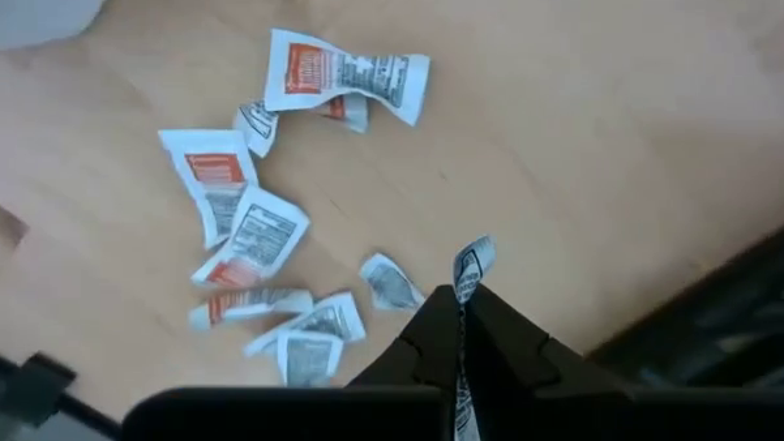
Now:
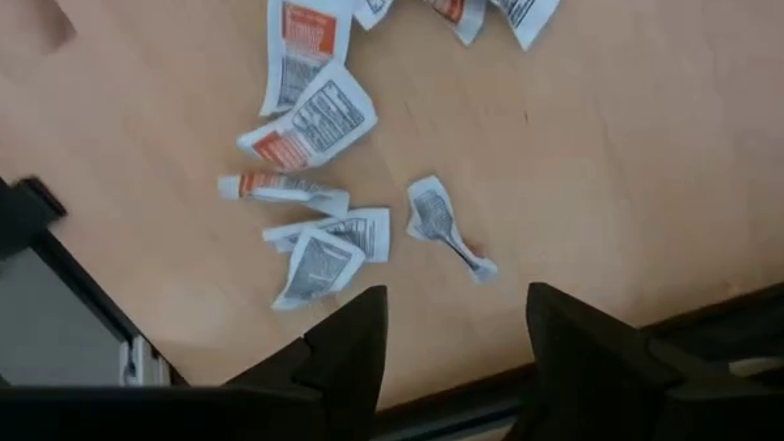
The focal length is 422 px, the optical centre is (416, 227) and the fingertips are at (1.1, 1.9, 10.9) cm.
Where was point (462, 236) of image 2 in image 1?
[423, 294]
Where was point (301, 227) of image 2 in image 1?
[276, 332]
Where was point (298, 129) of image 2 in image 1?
[240, 253]
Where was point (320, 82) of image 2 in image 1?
[244, 208]
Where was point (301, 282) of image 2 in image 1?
[297, 376]
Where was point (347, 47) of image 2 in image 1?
[255, 172]
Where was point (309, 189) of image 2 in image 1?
[271, 298]
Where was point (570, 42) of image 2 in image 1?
[455, 101]
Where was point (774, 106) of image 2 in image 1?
[666, 96]
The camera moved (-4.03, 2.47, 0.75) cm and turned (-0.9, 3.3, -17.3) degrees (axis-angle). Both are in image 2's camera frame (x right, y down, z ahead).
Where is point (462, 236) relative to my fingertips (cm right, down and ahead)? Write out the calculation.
In image 1: (423, 294)
Lens distortion: small
Corrected for the turn = (423, 294) rotated by (0.9, -3.3, 17.3) degrees = (380, 283)
Shift in x = 380 − 462 = -82 px
Pixels from centre = 380 − 416 = -36 px
Depth = (focal length × move right − pixels from centre × move ahead) / shift = (422 × (-4.03) − (-36) × 0.75) / (-82) = (-1700.66 − (-27)) / (-82) = -1673.66 / (-82) = 20.4 cm
Right of the camera = (x − centre x) × depth / focal length = (462 − 416) × 20.4 / 422 = 2.2 cm
Down from the camera = (y − centre y) × depth / focal length = (236 − 227) × 20.4 / 422 = 0.4 cm
From the fingertips = (right, down, depth) − fingertips = (2.2, 0.4, 20.4) − (1.1, 1.9, 10.9) = (1.1, -1.5, 9.5) cm
Would the fingertips close on that exact spot? no
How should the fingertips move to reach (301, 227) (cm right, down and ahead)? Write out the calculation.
In image 1: (276, 332)
Lens distortion: small
Corrected for the turn = (276, 332) rotated by (0.9, -3.3, 17.3) degrees = (225, 277)
Shift in x = 225 − 301 = -76 px
Pixels from centre = 225 − 416 = -191 px
Depth = (focal length × move right − pixels from centre × move ahead) / shift = (422 × (-4.03) − (-191) × 0.75) / (-76) = (-1700.66 − (-143.25)) / (-76) = -1557.41 / (-76) = 20.5 cm
Right of the camera = (x − centre x) × depth / focal length = (301 − 416) × 20.5 / 422 = -5.6 cm
Down from the camera = (y − centre y) × depth / focal length = (227 − 227) × 20.5 / 422 = 0.0 cm
From the fingertips = (right, down, depth) − fingertips = (-5.6, 0.0, 20.5) − (1.1, 1.9, 10.9) = (-6.7, -1.9, 9.6) cm
Would the fingertips close on that exact spot? no
